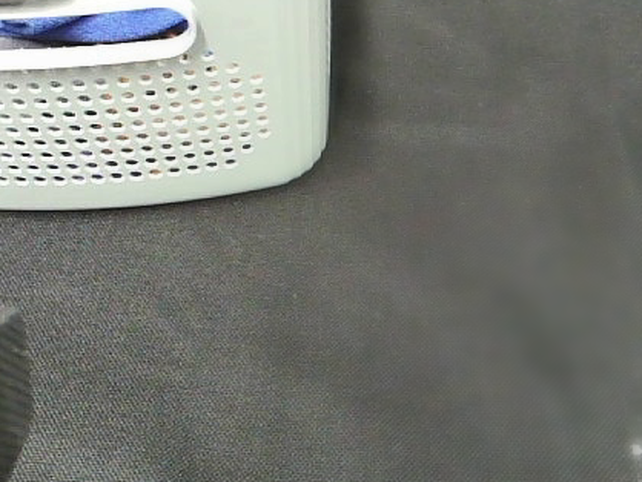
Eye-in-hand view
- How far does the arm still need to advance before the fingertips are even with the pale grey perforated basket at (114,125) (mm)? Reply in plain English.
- It's 266 mm.
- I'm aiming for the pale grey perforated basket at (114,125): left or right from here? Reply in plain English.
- Hmm, left.
